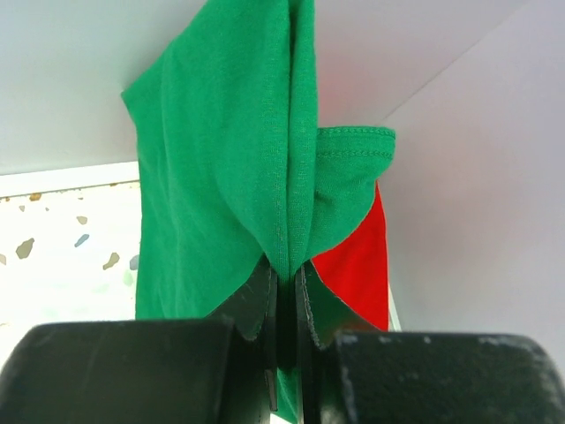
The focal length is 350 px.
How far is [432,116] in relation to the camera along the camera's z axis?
0.35 m

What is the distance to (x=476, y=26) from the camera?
10.71 inches

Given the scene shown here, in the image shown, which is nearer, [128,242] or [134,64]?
[134,64]

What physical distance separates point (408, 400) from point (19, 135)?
0.32 metres

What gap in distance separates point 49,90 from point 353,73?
224mm

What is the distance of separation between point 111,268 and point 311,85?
0.29m

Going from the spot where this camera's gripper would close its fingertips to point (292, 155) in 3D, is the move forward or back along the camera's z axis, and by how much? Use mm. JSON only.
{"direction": "back", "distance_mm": 32}

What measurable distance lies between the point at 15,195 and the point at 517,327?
0.47 metres

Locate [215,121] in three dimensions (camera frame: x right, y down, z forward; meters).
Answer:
(-0.032, -0.041, 0.149)

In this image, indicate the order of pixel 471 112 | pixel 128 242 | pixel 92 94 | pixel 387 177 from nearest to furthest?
1. pixel 92 94
2. pixel 471 112
3. pixel 128 242
4. pixel 387 177

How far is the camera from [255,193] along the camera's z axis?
122 millimetres

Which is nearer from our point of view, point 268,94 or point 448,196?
point 268,94

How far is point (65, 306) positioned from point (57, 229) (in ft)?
0.24

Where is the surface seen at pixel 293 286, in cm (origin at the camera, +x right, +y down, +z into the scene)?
(0.1, 2.2, 11.2)

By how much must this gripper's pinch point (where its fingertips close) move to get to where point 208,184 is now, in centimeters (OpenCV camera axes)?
(-3.5, -3.3, 0.6)

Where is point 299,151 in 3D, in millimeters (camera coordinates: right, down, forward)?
(3, -22, 117)

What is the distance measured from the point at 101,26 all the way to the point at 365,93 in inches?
9.33

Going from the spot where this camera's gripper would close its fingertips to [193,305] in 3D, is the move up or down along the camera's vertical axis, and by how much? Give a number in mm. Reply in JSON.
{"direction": "down", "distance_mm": 26}

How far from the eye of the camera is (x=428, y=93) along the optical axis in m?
0.35

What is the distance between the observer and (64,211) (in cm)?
33.0

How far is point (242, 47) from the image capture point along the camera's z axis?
13.7 centimetres

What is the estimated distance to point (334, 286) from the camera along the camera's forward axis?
0.35 m

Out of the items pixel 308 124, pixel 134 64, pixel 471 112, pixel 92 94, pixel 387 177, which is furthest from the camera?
pixel 387 177

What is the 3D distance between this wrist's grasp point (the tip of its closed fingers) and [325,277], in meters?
0.21

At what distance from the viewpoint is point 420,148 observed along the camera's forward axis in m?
0.37

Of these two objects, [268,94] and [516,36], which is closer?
[268,94]

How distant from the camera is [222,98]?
146 millimetres
